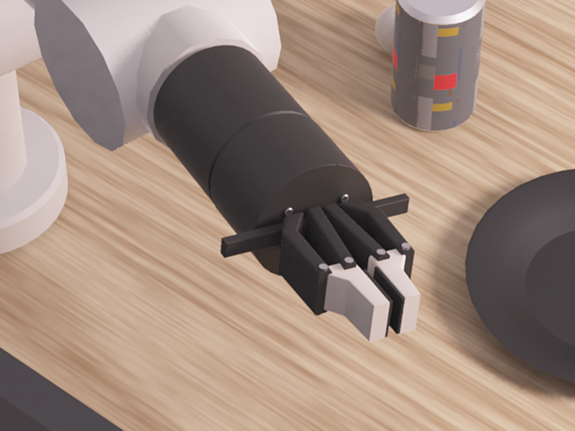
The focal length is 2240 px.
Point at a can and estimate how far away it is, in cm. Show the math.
Position in the image: (436, 62)
Edges: (393, 62), (479, 66)
Span in pixels = √((479 − 393)² + (66 − 62)²) = 86 px
True span ≈ 6.5 cm
Depth = focal length × true span ÷ span in pixels = 2240 × 6.5 ÷ 86 = 169.3 cm
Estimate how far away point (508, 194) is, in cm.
164.5
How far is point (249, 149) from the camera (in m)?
1.202
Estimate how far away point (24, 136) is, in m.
1.664
